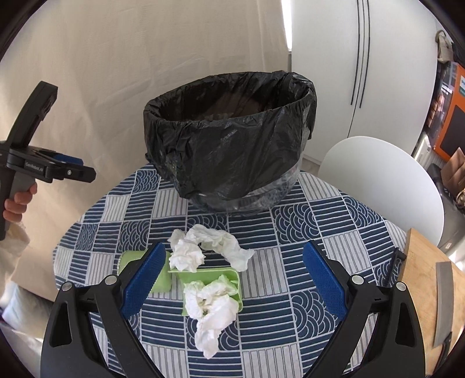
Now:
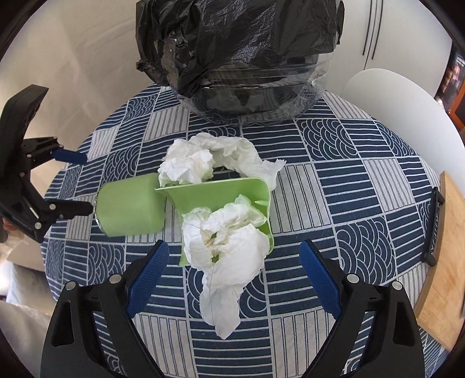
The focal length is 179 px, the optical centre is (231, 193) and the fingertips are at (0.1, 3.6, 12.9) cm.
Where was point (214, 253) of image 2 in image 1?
[204, 310]
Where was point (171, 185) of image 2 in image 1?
[178, 270]
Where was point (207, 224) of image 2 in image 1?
[200, 293]
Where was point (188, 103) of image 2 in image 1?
[187, 199]
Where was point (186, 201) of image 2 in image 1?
[186, 276]
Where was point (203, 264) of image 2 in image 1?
[197, 316]
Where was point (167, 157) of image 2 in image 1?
[175, 252]
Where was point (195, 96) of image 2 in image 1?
[192, 198]
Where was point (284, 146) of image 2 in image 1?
[258, 233]
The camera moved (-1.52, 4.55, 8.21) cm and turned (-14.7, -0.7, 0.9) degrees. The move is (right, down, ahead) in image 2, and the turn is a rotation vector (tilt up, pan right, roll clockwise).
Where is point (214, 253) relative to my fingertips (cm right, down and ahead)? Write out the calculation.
In image 1: (204, 310)
Lens distortion: too large to triangulate
Depth by eye ≈ 12.1 cm
Right of the camera ≈ -1.2 cm
Down from the camera ≈ 4.2 cm
From the fingertips = (right, down, depth) − fingertips = (-1.2, 4.2, 12.1) − (0.1, 3.6, 12.9) = (-1.3, 0.6, -0.8) cm
Between the fingers? yes
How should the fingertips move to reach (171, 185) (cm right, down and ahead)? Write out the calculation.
In image 1: (178, 270)
Lens distortion: too large to triangulate
Depth by eye ≈ 12.9 cm
Right of the camera ≈ -4.5 cm
Down from the camera ≈ -0.6 cm
From the fingertips = (right, down, depth) − fingertips = (-4.5, -0.6, 12.9) − (0.1, 3.6, 12.9) = (-4.6, -4.2, 0.0) cm
Between the fingers? no
